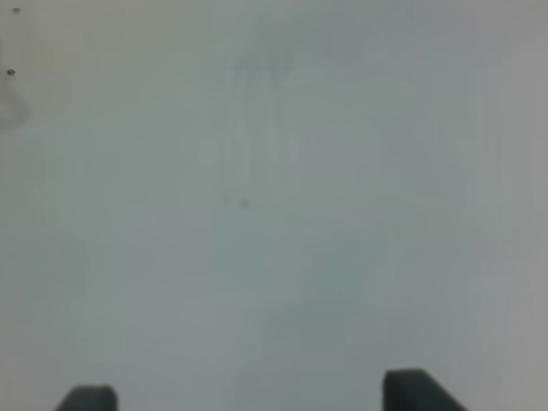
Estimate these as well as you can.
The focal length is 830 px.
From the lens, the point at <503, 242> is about 440 millimetres away.
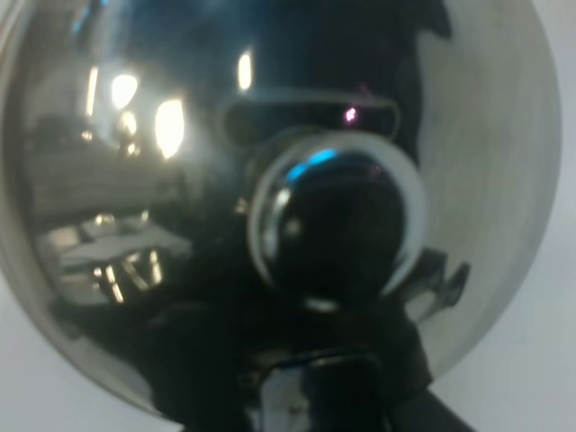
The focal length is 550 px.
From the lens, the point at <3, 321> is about 217 millimetres away.
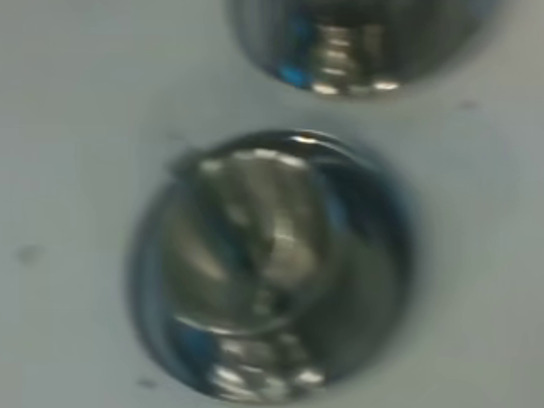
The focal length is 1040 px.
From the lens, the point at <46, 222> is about 420 millimetres away.
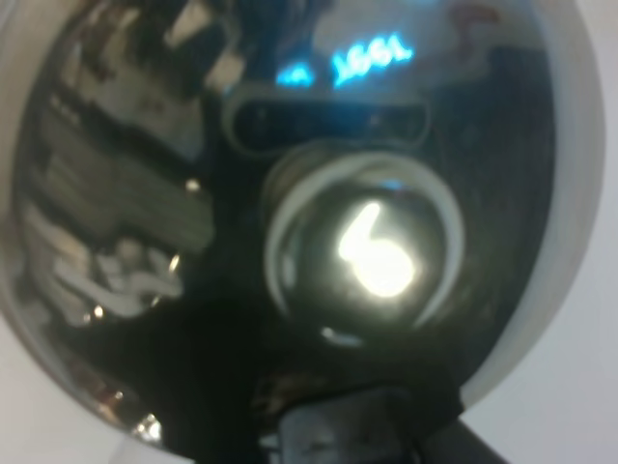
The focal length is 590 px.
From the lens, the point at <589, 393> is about 375 millimetres away.
